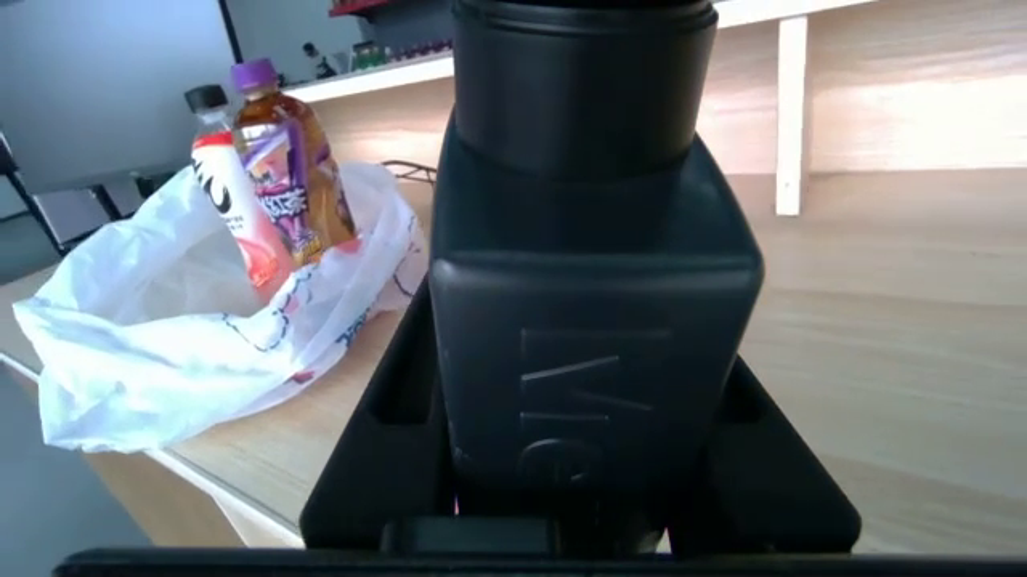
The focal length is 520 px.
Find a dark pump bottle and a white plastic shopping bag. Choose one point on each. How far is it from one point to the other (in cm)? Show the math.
Dark pump bottle: at (597, 273), depth ≈ 5.2 cm
White plastic shopping bag: at (169, 358), depth ≈ 36.3 cm
Gap across the image ≈ 25.5 cm
Depth gap = 36.3 - 5.2 = 31.1 cm
Distance = √(gap across the image² + depth gap²) = √(25.5² + 31.1²) = 40.2 cm
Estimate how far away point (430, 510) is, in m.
0.066
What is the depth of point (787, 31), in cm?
38.2
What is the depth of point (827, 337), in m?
0.311
